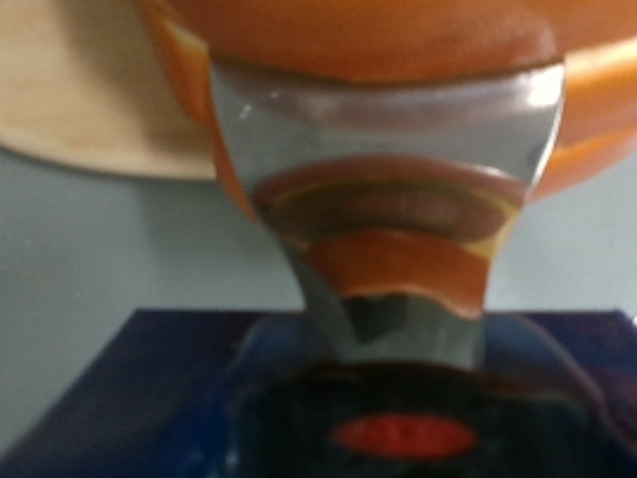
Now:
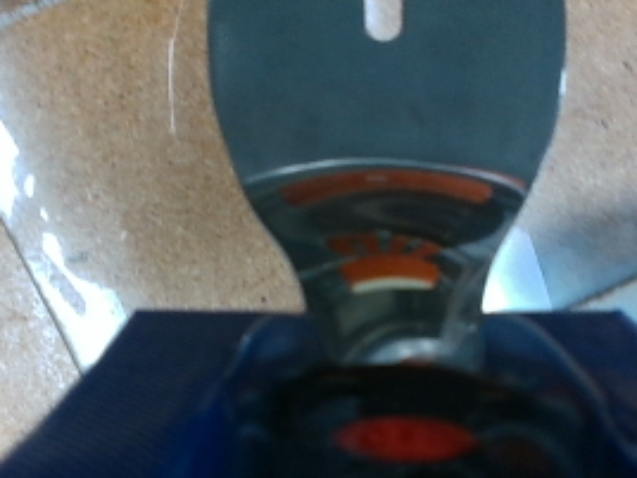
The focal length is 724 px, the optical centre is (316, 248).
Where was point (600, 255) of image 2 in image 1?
out of view
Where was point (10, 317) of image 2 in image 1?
out of view
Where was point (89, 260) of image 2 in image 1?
out of view
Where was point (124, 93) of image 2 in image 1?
out of view
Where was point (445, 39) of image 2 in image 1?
out of view
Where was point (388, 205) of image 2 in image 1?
moved
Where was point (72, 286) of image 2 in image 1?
out of view
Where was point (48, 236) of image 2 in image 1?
out of view
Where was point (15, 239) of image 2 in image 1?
out of view
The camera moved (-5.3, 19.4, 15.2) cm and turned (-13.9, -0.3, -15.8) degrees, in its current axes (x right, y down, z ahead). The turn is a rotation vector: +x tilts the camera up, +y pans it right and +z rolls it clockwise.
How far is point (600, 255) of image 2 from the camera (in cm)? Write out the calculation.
In image 1: out of view, so can't triangulate
Depth by eye ≈ 25.6 cm
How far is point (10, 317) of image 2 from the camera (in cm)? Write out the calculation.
In image 1: out of view, so can't triangulate
Depth by eye ≈ 24.1 cm
